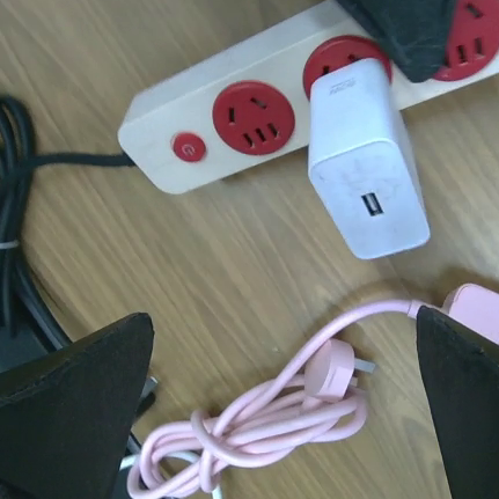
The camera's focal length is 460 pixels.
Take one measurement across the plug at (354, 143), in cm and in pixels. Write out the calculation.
Physical span: about 7.2 cm
Edge pixels: (333, 72), (388, 255)
Apparent span = sqrt((388 - 333)^2 + (255 - 72)^2) = 191 px
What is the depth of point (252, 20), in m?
0.251
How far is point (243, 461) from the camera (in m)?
0.262
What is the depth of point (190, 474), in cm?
28.5
